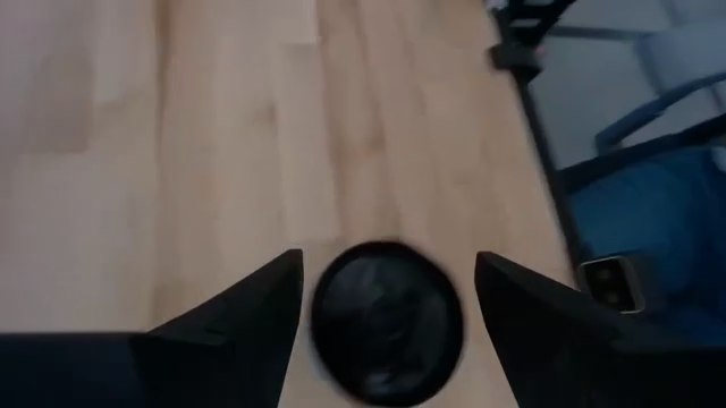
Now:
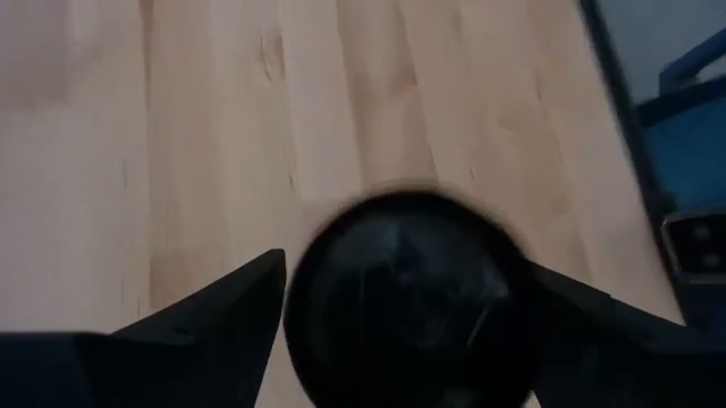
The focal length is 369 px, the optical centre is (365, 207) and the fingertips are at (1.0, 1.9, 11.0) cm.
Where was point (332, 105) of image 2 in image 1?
[316, 161]
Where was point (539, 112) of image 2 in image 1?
[483, 174]
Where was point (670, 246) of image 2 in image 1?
[585, 283]
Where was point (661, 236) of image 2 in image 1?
[579, 276]
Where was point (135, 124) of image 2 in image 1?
[145, 169]
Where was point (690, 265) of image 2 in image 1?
[599, 299]
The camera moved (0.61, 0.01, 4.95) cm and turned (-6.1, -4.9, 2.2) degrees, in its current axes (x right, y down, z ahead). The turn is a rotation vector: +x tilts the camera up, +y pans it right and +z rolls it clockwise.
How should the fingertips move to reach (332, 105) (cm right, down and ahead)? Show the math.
Same point in image 1: (316, 161)
Lens distortion: small
With the camera's turn undone = (316, 161) rotated by (6.1, 4.9, -2.2) degrees = (345, 122)
Disparity in y = 122 - 105 = 17 px
Pixels from centre = 122 - 207 = -85 px
Depth = (focal length * move down - pixels from centre * move ahead) / disparity = (369 * 0.01 - (-85) * 4.95) / 17 = (3.69 - (-420.75)) / 17 = 424.44 / 17 = 25.0 cm
Right of the camera = (x - centre x) * depth / focal length = (332 - 365) * 25.0 / 369 = -2.2 cm
Down from the camera = (y - centre y) * depth / focal length = (105 - 207) * 25.0 / 369 = -6.9 cm
From the fingertips = (right, down, depth) - fingertips = (-2.2, -6.9, 25.0) - (1.0, 1.9, 11.0) = (-3.2, -8.8, 14.0) cm
Would closing now pinch that exact spot? no
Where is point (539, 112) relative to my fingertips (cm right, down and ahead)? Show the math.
Same point in image 1: (483, 174)
Lens distortion: small
With the camera's turn undone = (483, 174) rotated by (6.1, 4.9, -2.2) degrees = (519, 127)
Disparity in x = 519 - 539 = -20 px
Pixels from centre = 519 - 365 = 154 px
Depth = (focal length * move right - pixels from centre * move ahead) / disparity = (369 * 0.61 - 154 * 4.95) / (-20) = (225.09 - 762.3) / (-20) = -537.21 / (-20) = 26.9 cm
Right of the camera = (x - centre x) * depth / focal length = (539 - 365) * 26.9 / 369 = 12.7 cm
Down from the camera = (y - centre y) * depth / focal length = (112 - 207) * 26.9 / 369 = -6.9 cm
From the fingertips = (right, down, depth) - fingertips = (12.7, -6.9, 26.9) - (1.0, 1.9, 11.0) = (11.7, -8.8, 15.9) cm
Would closing now pinch that exact spot? no
